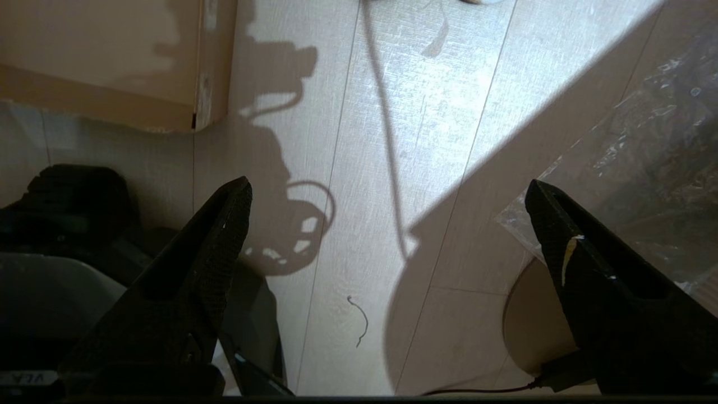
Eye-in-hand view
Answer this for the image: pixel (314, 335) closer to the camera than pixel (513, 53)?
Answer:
No.
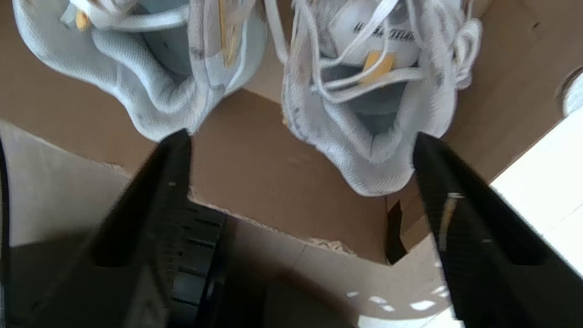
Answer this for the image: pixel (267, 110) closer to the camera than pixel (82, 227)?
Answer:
Yes.
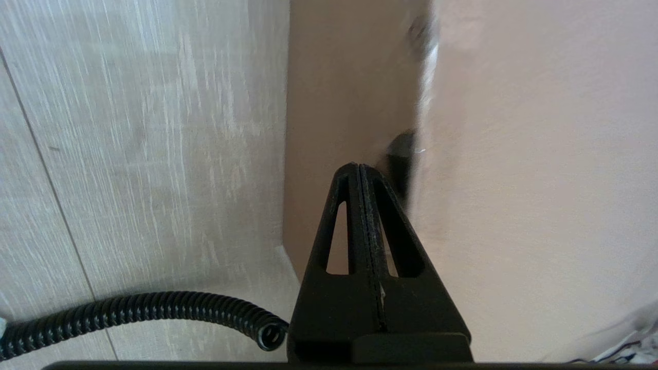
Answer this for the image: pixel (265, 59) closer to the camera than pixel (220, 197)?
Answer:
Yes.
